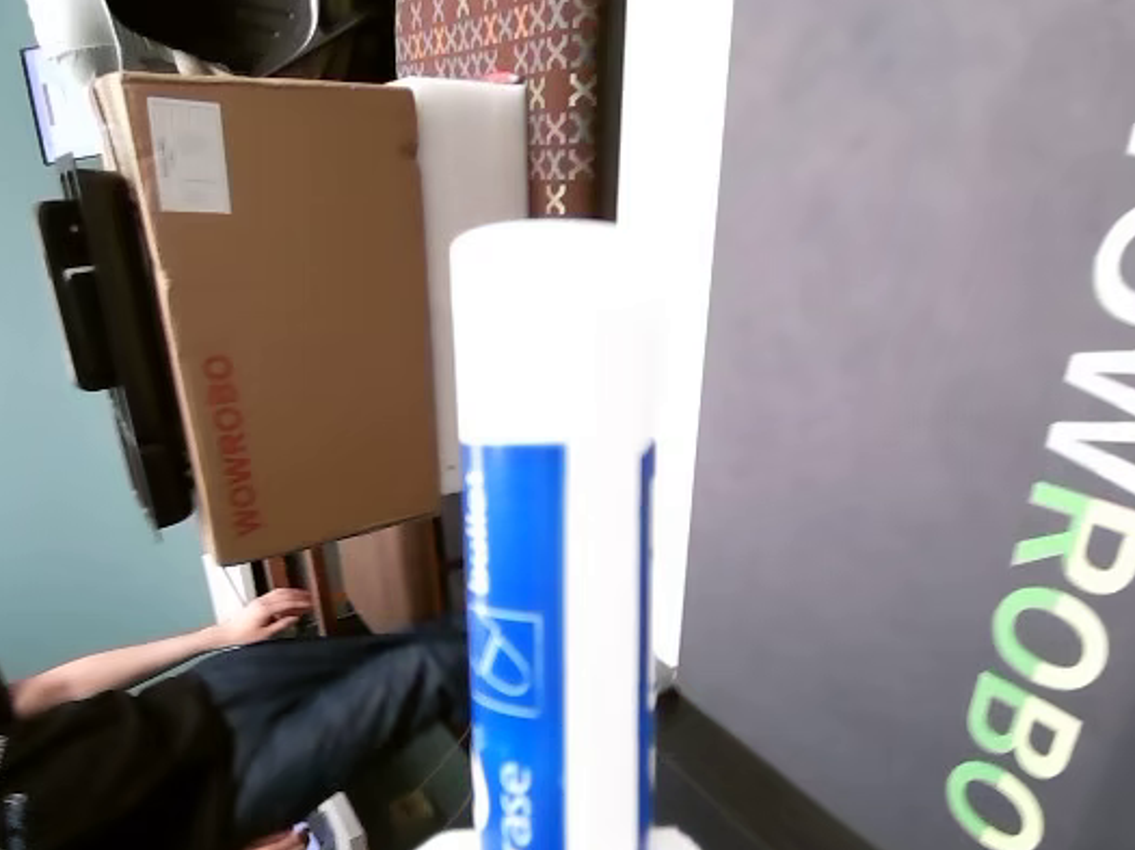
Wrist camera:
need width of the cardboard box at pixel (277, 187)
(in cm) 22.2
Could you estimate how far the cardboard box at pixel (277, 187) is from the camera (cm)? 60.3
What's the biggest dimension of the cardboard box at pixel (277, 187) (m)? 0.419
